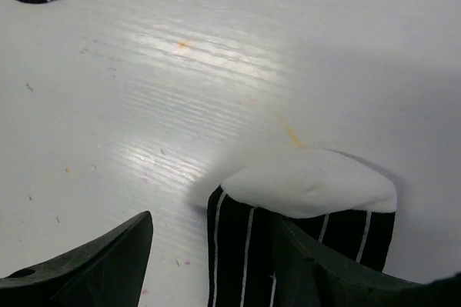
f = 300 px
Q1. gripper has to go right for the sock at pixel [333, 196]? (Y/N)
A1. Y

